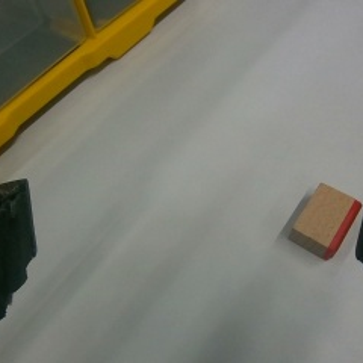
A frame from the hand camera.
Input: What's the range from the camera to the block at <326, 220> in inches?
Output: Approx. 6.9 inches.
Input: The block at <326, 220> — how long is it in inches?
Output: Approx. 1.5 inches.
